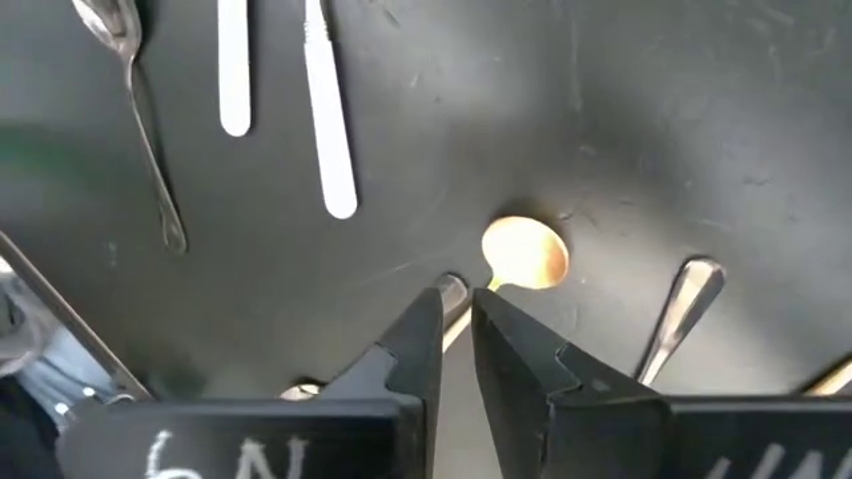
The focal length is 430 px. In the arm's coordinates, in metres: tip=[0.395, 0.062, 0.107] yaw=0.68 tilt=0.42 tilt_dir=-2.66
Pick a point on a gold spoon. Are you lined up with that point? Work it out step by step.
Gold spoon: pixel (525, 250)
Going straight down, the gripper lands at: (528, 227)
Offset right in the picture ≈ -0.002 m
Offset up in the picture ≈ -0.012 m
Picture right, in the arm's axes = (cos(yaw), sin(yaw)) = (cos(0.68), sin(0.68)) = (0.778, 0.629)
Picture up, in the arm's axes = (-sin(yaw), cos(yaw)) = (-0.629, 0.778)
Move = offset right × picture right + offset up × picture up = -0.002 × (0.778, 0.629) + (-0.012) × (-0.629, 0.778) = (0.006, -0.011) m
New position = tip + move = (0.395, 0.062) + (0.006, -0.011) = (0.401, 0.051) m
Distance to move = √(0.006² + (-0.011)²) = 0.013 m
Lined up (within 0.02 m)? 0.013 < 0.02, so yes
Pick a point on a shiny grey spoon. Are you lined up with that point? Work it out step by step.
Shiny grey spoon: pixel (111, 21)
Going straight down, the gripper lands at: (528, 227)
Offset right in the picture ≈ -0.214 m
Offset up in the picture ≈ 0.092 m
Picture right, in the arm's axes = (cos(yaw), sin(yaw)) = (cos(0.68), sin(0.68)) = (0.778, 0.629)
Picture up, in the arm's axes = (-sin(yaw), cos(yaw)) = (-0.629, 0.778)
Move = offset right × picture right + offset up × picture up = -0.214 × (0.778, 0.629) + 0.092 × (-0.629, 0.778) = (-0.224, -0.063) m
New position = tip + move = (0.395, 0.062) + (-0.224, -0.063) = (0.171, -0.001) m
Distance to move = √((-0.224)² + (-0.063)²) = 0.233 m
Lined up (within 0.02 m)? 0.233 ≥ 0.02, so no
